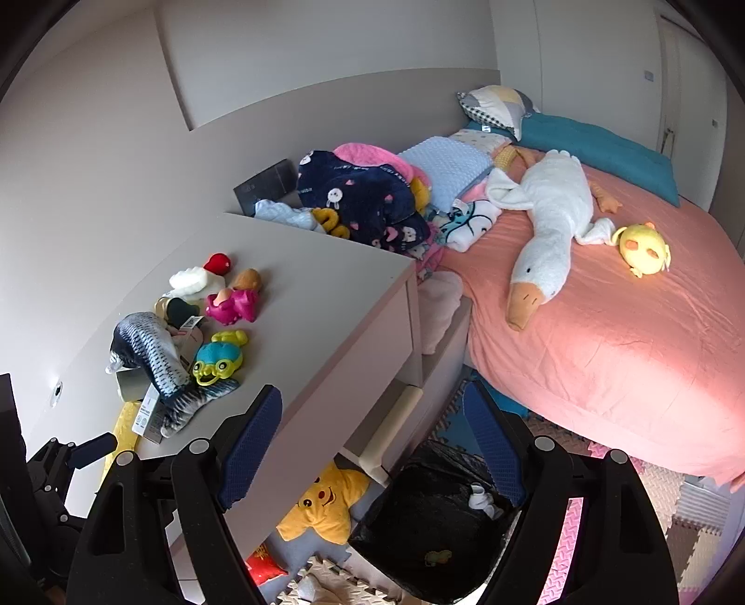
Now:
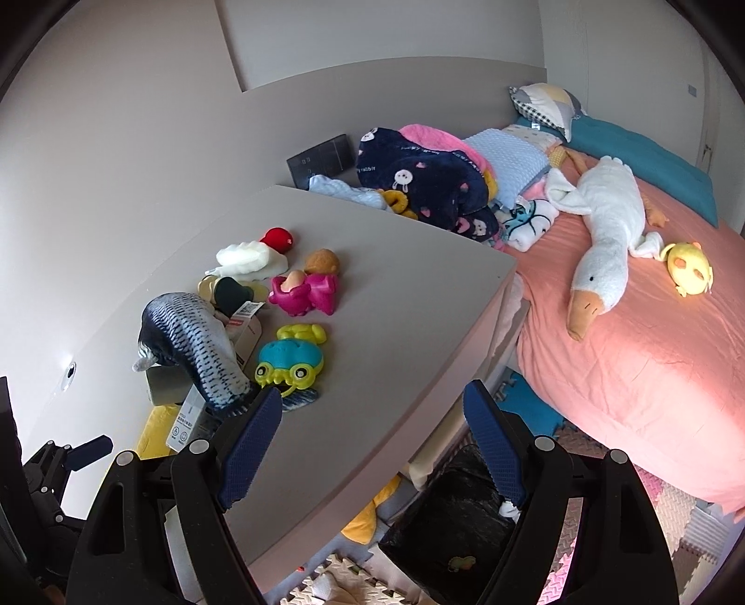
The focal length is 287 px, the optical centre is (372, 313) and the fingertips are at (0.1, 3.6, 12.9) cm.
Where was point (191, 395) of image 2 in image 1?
[150, 391]
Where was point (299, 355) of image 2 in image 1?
[222, 353]
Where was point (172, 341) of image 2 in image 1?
[133, 348]
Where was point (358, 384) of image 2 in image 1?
[267, 374]
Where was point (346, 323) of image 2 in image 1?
[263, 327]
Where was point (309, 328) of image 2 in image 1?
[233, 333]
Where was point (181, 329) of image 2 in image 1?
[139, 338]
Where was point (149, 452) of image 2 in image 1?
[120, 438]
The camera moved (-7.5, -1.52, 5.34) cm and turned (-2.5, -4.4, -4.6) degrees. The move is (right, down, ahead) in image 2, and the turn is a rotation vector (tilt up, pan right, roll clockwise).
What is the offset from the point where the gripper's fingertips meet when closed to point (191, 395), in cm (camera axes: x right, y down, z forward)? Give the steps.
Same point in image 1: (150, 391)
Lens distortion: too large to triangulate
Depth by eye: about 20.2 cm
Right of the camera: about -15.5 cm
Down from the camera: about 7.1 cm
Offset = (right, down, depth) - fingertips = (-15.5, 7.1, 20.2) - (0.1, 3.6, 12.9) = (-15.6, 3.5, 7.3) cm
Between the fingers? no
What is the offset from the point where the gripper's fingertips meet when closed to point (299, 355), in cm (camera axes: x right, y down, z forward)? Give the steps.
Same point in image 1: (222, 353)
Lens distortion: too large to triangulate
Depth by eye: about 21.2 cm
Right of the camera = (x - centre x) * depth / focal length = (299 - 372) * 21.2 / 287 = -5.4 cm
Down from the camera = (y - centre y) * depth / focal length = (355 - 313) * 21.2 / 287 = 3.1 cm
Offset = (right, down, depth) - fingertips = (-5.4, 3.1, 21.2) - (0.1, 3.6, 12.9) = (-5.5, -0.5, 8.3) cm
Between the fingers? no
